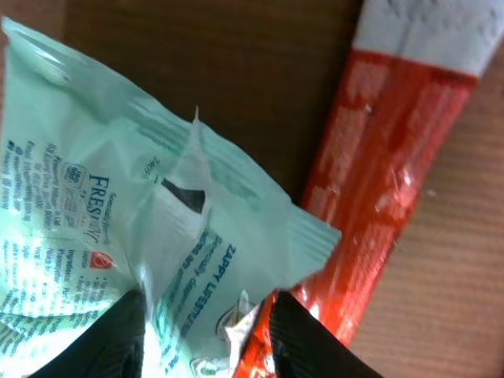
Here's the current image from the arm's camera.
The pale green pouch, relative to the gripper: left side or right side? Reply in plain English.

Left, I think.

What's the image-vertical offset of the pale green pouch from the gripper's line in the wrist camera? Reply in plain English.

Offset is 3.3 centimeters up.

